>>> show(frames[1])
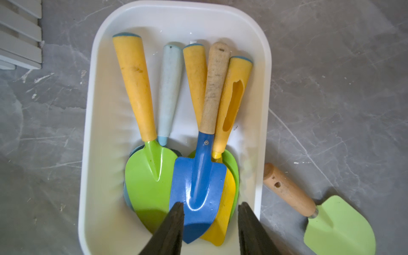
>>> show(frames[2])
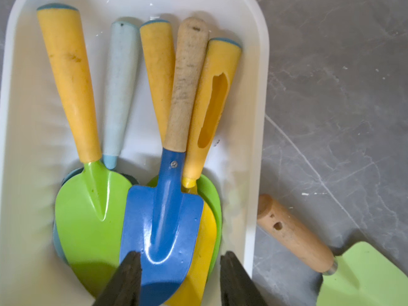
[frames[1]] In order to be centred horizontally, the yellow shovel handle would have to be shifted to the right.
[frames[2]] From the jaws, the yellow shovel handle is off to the left as seen in the photo.
